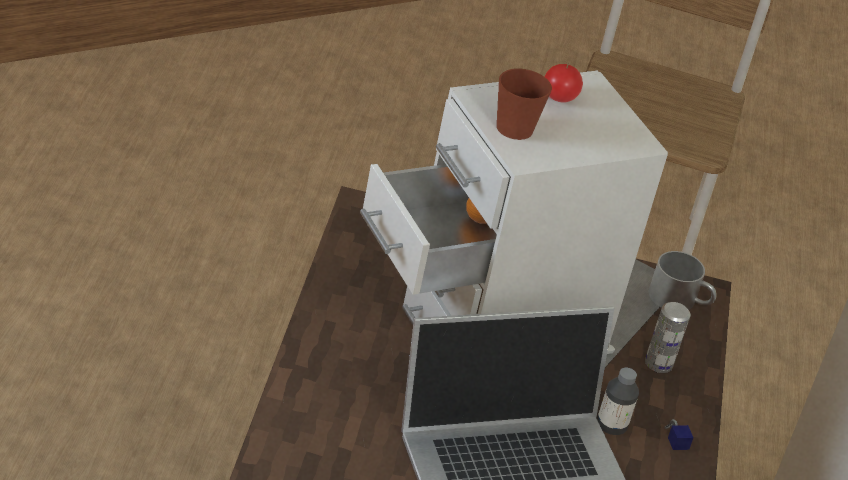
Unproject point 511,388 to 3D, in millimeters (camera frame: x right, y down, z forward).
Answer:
(150, 254, 3117)

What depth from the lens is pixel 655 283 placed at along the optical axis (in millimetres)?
3476

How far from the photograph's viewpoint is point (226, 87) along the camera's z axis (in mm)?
5480

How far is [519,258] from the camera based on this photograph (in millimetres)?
3031

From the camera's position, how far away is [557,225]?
301.7 cm

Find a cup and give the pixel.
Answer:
(521, 102)

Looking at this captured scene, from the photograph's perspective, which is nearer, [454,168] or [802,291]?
[454,168]

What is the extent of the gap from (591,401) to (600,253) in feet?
0.883

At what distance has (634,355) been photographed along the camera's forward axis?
3.365 metres

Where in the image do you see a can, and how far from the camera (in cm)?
(667, 337), 328.1 cm

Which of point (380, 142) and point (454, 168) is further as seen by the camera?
point (380, 142)

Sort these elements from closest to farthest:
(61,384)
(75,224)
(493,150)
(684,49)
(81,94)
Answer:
(493,150) → (61,384) → (75,224) → (81,94) → (684,49)

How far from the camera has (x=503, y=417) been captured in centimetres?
314.0

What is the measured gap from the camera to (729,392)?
188.00 inches

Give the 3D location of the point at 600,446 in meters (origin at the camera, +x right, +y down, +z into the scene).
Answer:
(0.304, 0.356, 3.144)

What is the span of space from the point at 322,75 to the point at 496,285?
8.749 feet

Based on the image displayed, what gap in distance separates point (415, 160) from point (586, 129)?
2332mm

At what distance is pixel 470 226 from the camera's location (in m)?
3.167

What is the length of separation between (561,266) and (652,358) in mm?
344
